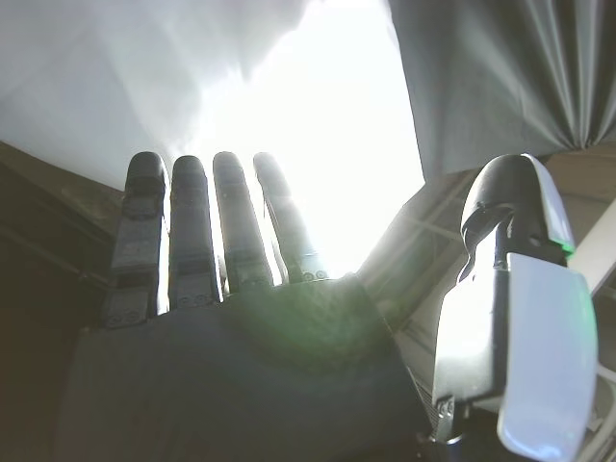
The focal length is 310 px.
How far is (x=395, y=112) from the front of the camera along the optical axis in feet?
2.92

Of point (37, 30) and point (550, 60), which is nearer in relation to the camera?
point (37, 30)

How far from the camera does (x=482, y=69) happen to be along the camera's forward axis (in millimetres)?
935

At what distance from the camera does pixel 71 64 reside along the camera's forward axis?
0.35 m

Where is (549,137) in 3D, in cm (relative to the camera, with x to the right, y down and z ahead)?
(79.1, -34.1, 97.8)

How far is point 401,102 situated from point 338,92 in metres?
0.30

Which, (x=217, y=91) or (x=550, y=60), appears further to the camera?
(x=550, y=60)

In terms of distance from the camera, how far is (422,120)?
3.385 feet

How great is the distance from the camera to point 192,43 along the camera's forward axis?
0.44 metres

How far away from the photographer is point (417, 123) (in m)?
1.01

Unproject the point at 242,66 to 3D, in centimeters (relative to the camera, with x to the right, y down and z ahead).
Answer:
(-11.7, -29.3, 50.8)

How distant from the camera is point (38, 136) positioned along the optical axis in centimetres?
35.9

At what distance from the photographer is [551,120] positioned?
94.4 cm

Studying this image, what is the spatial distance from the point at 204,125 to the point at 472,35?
0.86 metres

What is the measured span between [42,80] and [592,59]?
121.6cm

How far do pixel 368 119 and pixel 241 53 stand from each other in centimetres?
41.8

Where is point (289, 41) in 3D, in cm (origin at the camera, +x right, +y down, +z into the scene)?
(-4.0, -36.4, 55.1)

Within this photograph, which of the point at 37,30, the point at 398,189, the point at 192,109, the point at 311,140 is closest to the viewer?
the point at 37,30

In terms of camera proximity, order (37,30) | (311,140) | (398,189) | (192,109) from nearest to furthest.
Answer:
(37,30) < (192,109) < (311,140) < (398,189)

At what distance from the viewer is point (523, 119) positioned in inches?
38.67

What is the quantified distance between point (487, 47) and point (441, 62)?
0.13m

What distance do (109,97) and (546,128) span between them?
120.0cm

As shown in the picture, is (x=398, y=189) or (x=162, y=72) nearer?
(x=162, y=72)
